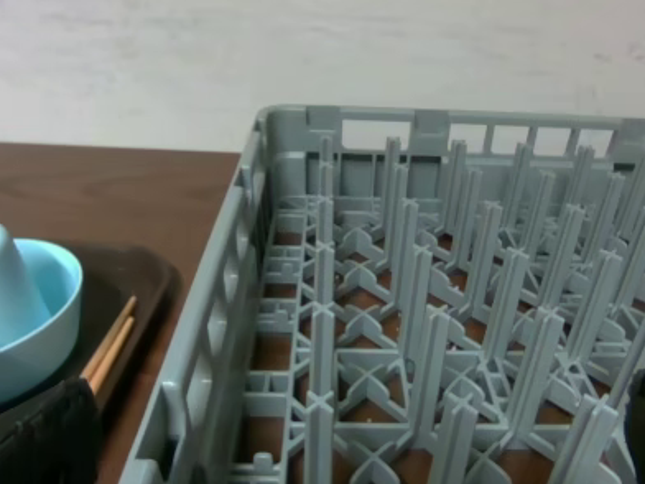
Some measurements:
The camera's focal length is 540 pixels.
How far does pixel (94, 358) lie from the point of view of this shot (meters)? Answer in a sentence. Answer: The depth is 0.33 metres.
Which has the larger distance to the camera, pixel (540, 335) or pixel (64, 358)? Answer in a sentence. Answer: The farther one is pixel (64, 358).
Pixel (249, 323) — depth (meters)? Answer in a sentence. Answer: Pixel (249, 323) sits about 0.32 metres away.
What's the depth of pixel (356, 211) in this frame (meters)? Tell me briefly. Answer: 0.47 metres.
How far is pixel (474, 79) from where the picture was taken (meters)? Tell me briefly. Answer: 0.56 metres, roughly.
